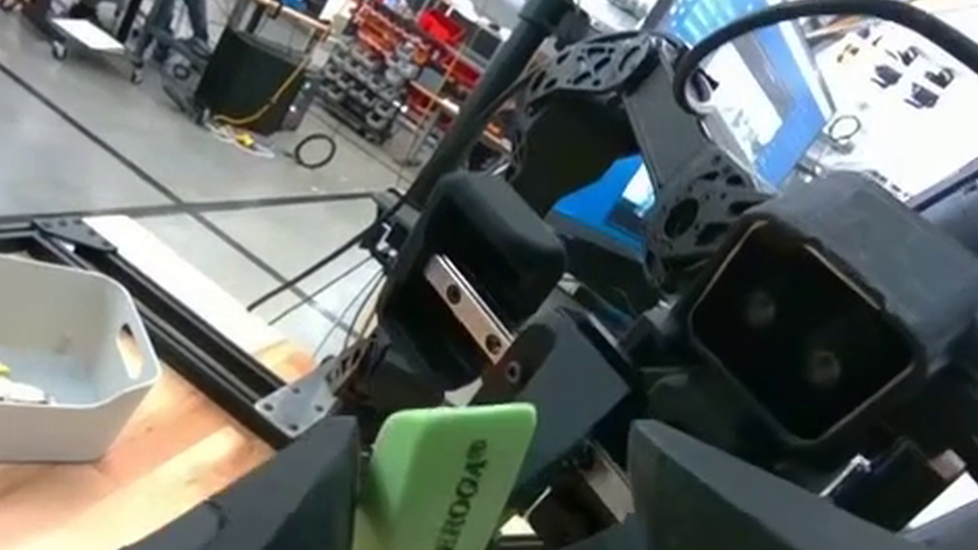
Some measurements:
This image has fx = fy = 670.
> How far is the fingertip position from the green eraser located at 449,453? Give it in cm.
1.1 cm.
